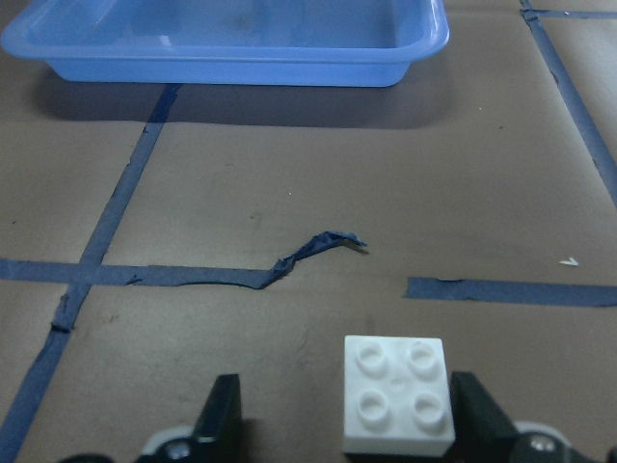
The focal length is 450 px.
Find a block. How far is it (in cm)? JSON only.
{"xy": [397, 391], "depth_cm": 13.6}
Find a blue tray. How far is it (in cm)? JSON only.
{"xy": [290, 53], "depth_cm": 23.5}
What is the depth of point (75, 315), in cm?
17.9
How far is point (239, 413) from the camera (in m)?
0.146
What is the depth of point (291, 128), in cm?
24.9
